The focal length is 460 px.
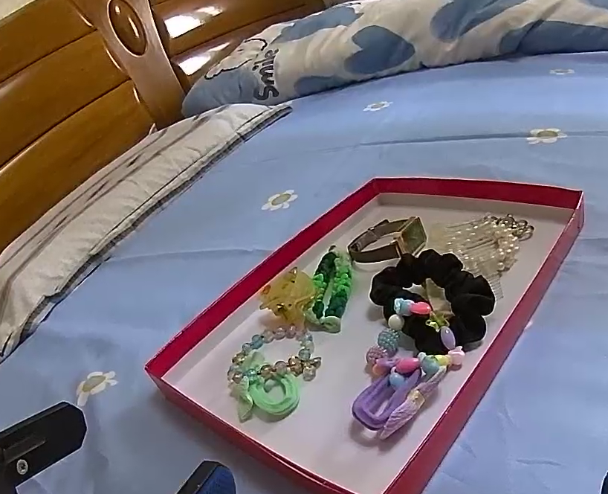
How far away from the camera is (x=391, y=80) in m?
0.900

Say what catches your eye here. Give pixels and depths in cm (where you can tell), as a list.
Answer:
- red-rimmed tray [483, 379]: 20.9 cm
- green hair tie [272, 397]
- purple hair tie [386, 405]

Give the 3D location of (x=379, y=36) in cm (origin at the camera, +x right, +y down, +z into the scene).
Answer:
(13.5, -45.9, 90.8)

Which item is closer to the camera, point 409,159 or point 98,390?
point 98,390

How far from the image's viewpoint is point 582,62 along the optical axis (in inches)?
26.82

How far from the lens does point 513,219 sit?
350mm

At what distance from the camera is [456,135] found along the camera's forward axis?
0.540m

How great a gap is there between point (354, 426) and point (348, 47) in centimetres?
88.6

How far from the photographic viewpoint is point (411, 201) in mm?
425

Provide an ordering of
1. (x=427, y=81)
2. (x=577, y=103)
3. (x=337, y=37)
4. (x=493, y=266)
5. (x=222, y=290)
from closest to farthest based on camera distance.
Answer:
(x=493, y=266) < (x=222, y=290) < (x=577, y=103) < (x=427, y=81) < (x=337, y=37)

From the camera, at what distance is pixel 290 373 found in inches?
10.98

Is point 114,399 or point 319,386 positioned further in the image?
point 114,399

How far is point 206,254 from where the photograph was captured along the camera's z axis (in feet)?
1.652

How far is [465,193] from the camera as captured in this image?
1.286 ft

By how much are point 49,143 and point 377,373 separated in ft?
3.394

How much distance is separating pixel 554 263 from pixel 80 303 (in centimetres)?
54.2

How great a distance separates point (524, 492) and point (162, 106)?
1255 millimetres

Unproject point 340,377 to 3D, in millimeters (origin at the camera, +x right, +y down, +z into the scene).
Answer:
(21, 78, 268)
